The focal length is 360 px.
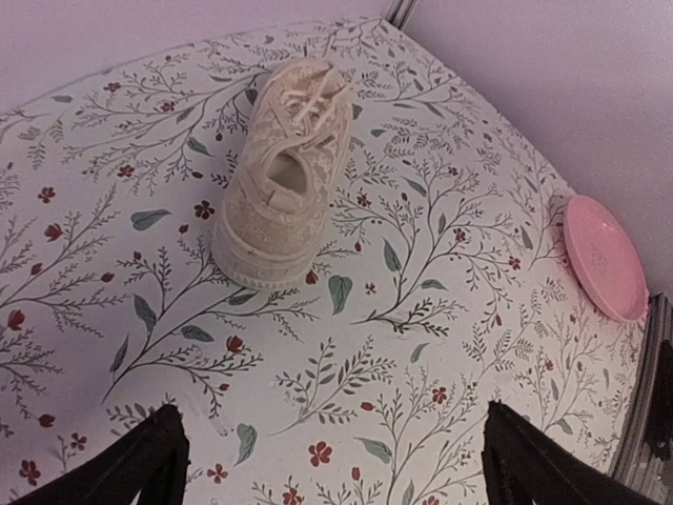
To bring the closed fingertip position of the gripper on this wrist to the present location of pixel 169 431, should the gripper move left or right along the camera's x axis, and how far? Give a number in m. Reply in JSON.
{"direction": "left", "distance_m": 0.047}

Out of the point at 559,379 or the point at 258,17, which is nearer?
the point at 559,379

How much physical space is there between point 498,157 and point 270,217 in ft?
1.25

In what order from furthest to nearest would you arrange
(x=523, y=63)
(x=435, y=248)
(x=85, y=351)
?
1. (x=523, y=63)
2. (x=435, y=248)
3. (x=85, y=351)

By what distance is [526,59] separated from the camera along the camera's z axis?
47.7cm

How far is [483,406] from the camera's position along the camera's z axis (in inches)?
10.34

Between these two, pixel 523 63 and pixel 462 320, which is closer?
pixel 462 320

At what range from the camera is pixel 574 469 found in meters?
0.06

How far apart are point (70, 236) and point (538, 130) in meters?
0.65

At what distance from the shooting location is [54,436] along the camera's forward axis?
6.23 inches

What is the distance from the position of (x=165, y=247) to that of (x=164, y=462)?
194mm

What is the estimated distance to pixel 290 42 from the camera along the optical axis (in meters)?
0.43

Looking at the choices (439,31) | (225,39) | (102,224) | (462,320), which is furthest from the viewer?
(439,31)

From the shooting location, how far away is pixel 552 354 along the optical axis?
0.31 metres

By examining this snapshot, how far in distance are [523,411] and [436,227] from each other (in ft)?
0.64

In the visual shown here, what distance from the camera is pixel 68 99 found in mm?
281

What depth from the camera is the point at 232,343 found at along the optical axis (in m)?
0.23

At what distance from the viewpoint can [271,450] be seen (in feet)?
0.67

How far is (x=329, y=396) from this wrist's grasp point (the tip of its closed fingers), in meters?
0.15

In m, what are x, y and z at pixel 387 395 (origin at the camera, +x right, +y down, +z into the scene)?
(0.039, 0.108, 0.246)

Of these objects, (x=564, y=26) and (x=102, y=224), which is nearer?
(x=102, y=224)

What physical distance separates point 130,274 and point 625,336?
571 millimetres

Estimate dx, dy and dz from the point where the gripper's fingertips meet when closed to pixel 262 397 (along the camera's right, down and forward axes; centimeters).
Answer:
(-4.7, 4.6, 12.6)

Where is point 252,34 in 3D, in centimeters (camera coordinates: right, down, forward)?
(-11.0, -29.0, 42.1)

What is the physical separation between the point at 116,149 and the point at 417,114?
1.159ft

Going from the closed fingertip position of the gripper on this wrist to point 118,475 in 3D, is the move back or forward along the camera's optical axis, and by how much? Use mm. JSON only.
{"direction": "back", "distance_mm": 35}

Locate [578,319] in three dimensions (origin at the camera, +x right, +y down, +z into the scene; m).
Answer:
(0.290, 0.085, 0.351)
